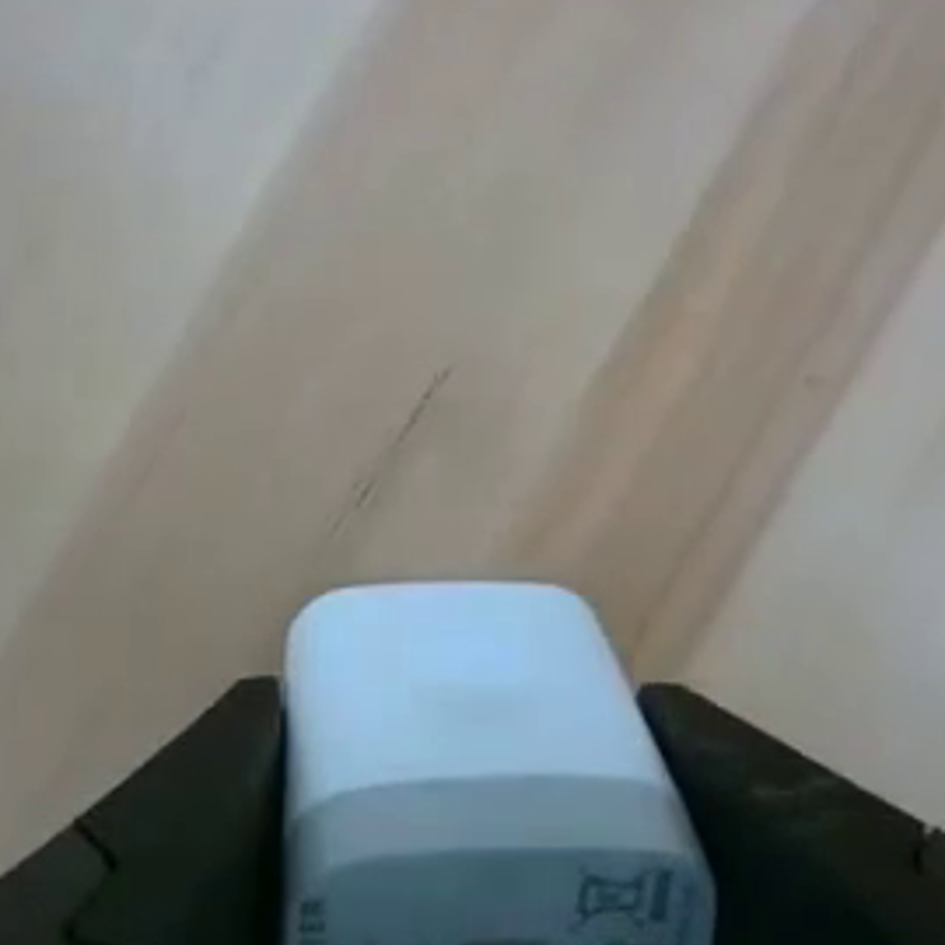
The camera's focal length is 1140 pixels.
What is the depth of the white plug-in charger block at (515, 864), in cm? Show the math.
True span ~ 2.8 cm
Endpoints: (288, 864), (701, 864)
Span in the image = 701 - 288 = 413 px
Depth = focal length * true span / span in the image = 1140 * 2.8 / 413 = 7.7 cm
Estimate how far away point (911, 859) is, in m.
0.070
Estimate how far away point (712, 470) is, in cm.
13.9
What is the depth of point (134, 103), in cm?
10.5
